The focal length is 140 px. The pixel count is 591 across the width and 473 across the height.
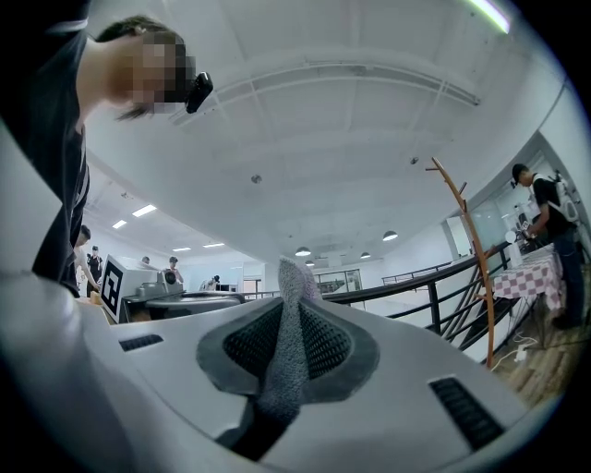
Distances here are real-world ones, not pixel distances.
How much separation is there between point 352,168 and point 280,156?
1770 millimetres

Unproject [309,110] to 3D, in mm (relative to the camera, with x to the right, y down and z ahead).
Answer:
(311, -2027, 1910)

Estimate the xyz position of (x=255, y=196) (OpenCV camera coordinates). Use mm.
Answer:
(-1042, -1006, 3916)

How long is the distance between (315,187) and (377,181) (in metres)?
1.80

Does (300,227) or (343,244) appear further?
(343,244)

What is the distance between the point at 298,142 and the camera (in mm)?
2512

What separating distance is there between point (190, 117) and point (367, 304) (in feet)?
30.96

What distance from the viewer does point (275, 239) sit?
6399 mm

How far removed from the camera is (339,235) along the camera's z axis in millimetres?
6470

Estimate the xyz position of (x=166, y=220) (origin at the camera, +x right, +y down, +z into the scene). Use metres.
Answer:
(-4.242, -0.363, 3.826)

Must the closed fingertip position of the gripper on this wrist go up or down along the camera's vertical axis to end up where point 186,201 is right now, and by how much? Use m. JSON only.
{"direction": "up", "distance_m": 0.557}

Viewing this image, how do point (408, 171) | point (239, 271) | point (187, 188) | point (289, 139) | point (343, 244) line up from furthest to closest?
point (343, 244), point (239, 271), point (408, 171), point (289, 139), point (187, 188)

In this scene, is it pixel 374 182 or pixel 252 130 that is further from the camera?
pixel 374 182

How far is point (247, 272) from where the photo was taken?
5.74 metres

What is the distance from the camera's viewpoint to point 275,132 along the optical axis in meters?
2.28

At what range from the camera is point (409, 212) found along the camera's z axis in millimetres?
4066

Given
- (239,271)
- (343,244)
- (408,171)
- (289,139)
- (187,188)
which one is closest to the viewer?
(187,188)

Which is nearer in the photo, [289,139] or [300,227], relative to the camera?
[289,139]

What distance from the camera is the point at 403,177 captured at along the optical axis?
3256mm

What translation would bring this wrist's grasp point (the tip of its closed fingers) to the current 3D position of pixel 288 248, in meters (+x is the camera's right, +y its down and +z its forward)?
(-0.143, 0.903, 7.286)

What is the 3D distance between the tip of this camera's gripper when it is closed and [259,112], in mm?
2733

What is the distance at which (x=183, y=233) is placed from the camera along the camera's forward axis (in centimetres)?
463.0

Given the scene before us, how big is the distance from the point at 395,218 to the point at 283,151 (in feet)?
16.51

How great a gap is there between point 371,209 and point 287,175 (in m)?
3.35

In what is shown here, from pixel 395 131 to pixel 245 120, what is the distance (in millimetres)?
2930

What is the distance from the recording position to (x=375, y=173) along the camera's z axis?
3.21 metres

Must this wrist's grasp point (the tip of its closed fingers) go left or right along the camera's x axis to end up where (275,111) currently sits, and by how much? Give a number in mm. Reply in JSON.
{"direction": "left", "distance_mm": 252}
